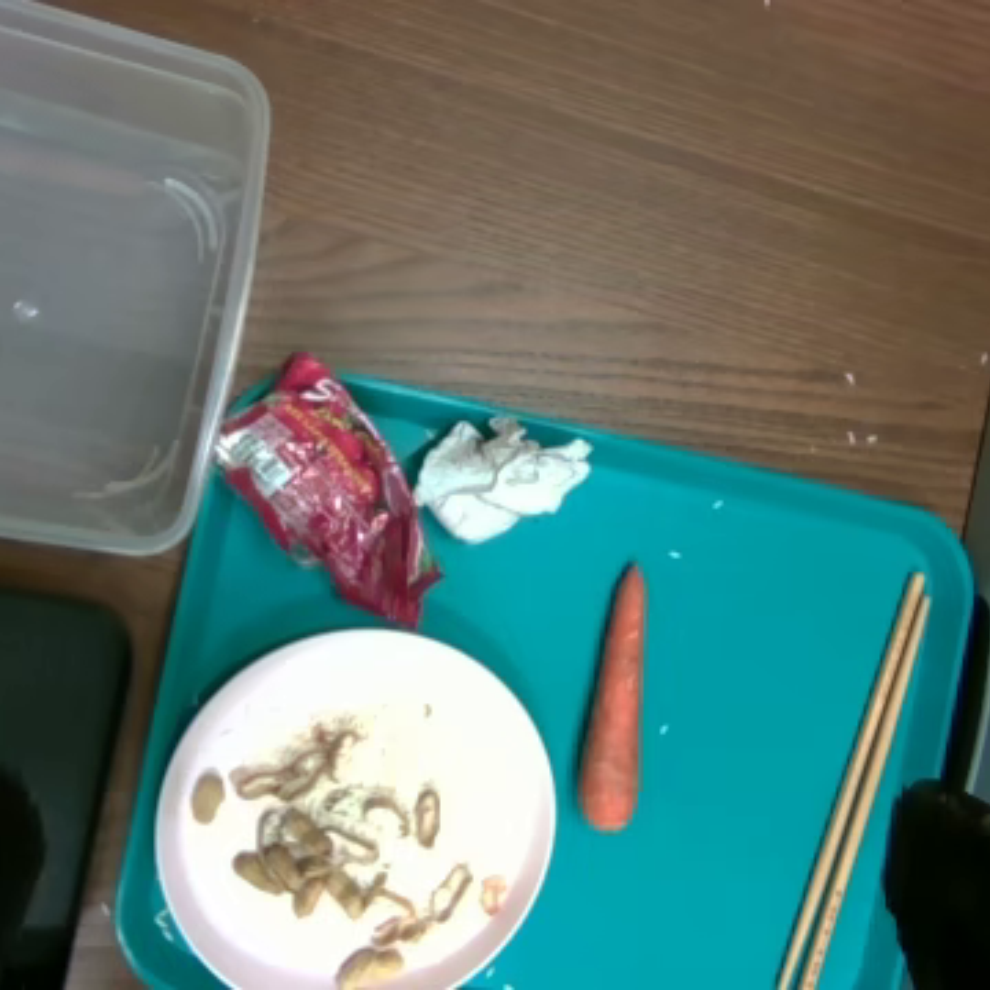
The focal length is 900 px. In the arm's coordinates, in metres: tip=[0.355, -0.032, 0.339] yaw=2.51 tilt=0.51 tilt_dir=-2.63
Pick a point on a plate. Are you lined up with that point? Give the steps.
Plate: at (386, 683)
Where the gripper would land: (301, 569)
Gap right in the picture ≈ 0.040 m
Gap up in the picture ≈ -0.053 m
Picture right, in the arm's axes = (cos(yaw), sin(yaw)) = (cos(2.51), sin(2.51)) = (-0.807, 0.590)
Picture up, in the arm's axes = (-sin(yaw), cos(yaw)) = (-0.590, -0.807)
Move = gap right · picture right + gap up · picture up = 0.040 · (-0.807, 0.590) + (-0.053) · (-0.590, -0.807) = (-0.001, 0.066) m
New position = tip + move = (0.355, -0.032) + (-0.001, 0.066) = (0.354, 0.034) m
Distance to move = √((-0.001)² + 0.066²) = 0.066 m
Lined up (within 0.02 m)? 0.066 ≥ 0.02, so no
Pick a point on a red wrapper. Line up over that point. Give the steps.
Red wrapper: at (306, 457)
Where the gripper would land: (301, 569)
Gap right in the picture ≈ 0.001 m
Gap up in the picture ≈ 0.053 m
Picture right, in the arm's axes = (cos(yaw), sin(yaw)) = (cos(2.51), sin(2.51)) = (-0.807, 0.590)
Picture up, in the arm's axes = (-sin(yaw), cos(yaw)) = (-0.590, -0.807)
Move = gap right · picture right + gap up · picture up = 0.001 · (-0.807, 0.590) + 0.053 · (-0.590, -0.807) = (-0.032, -0.042) m
New position = tip + move = (0.355, -0.032) + (-0.032, -0.042) = (0.323, -0.074) m
Distance to move = √((-0.032)² + (-0.042)²) = 0.053 m
Lined up to begin with (within 0.02 m)? 0.053 ≥ 0.02, so no
